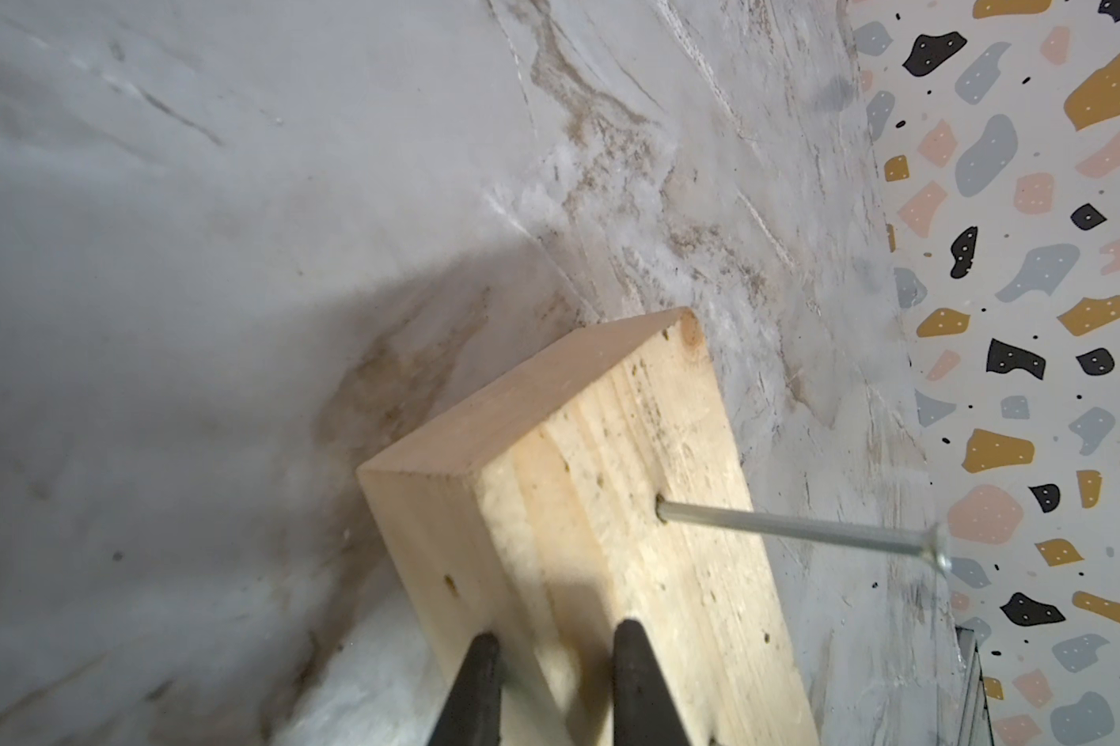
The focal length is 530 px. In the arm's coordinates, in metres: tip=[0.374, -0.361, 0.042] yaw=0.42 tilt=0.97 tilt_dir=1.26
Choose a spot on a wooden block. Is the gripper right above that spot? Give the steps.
Wooden block: at (536, 551)
Where the gripper would land: (535, 661)
Gap right in the picture ≈ -0.011 m
Gap up in the picture ≈ 0.019 m
Picture right, in the arm's axes = (cos(yaw), sin(yaw)) = (cos(0.42), sin(0.42)) = (0.913, 0.408)
Picture up, in the arm's axes = (-sin(yaw), cos(yaw)) = (-0.408, 0.913)
Move = gap right × picture right + gap up × picture up = -0.011 × (0.913, 0.408) + 0.019 × (-0.408, 0.913) = (-0.018, 0.013) m
Target = tip + move = (0.374, -0.361) + (-0.018, 0.013) = (0.356, -0.348) m
Distance to move = √((-0.018)² + 0.013²) = 0.022 m
Lined up (within 0.02 m)? 0.022 ≥ 0.02, so no
